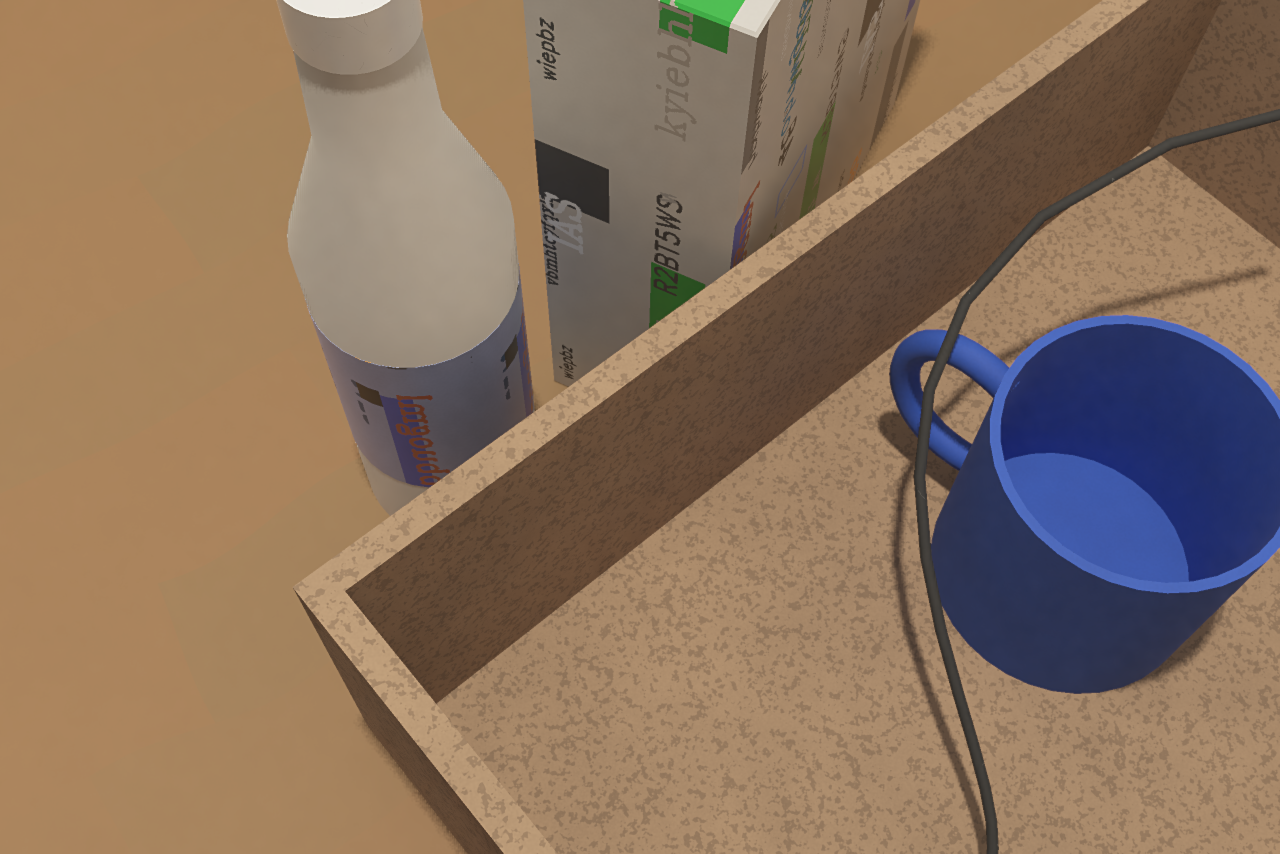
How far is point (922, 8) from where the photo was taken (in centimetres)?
60.9

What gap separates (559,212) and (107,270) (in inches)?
8.27

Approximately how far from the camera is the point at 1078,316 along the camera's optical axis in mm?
534

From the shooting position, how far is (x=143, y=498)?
498 millimetres

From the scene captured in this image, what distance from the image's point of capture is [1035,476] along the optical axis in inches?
19.63

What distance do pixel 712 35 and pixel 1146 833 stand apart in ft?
0.92

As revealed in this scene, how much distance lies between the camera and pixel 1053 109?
1.517ft

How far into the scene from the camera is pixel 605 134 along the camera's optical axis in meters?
0.39

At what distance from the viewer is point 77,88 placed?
583 mm

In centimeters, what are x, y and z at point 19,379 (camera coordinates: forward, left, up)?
(52.0, 22.3, 1.7)

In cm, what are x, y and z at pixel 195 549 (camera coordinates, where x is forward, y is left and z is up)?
(49.0, 15.0, -4.1)

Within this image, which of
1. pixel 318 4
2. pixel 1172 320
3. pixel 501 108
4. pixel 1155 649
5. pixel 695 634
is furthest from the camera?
pixel 501 108

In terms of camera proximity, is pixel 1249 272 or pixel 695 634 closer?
pixel 695 634

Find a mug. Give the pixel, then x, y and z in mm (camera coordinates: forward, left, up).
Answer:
(1110, 483), at (498, -162, -19)

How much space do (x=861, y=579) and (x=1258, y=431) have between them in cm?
13.2

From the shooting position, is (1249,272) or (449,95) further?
(449,95)

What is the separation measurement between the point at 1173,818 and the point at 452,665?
0.23 m

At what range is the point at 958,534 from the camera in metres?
0.45
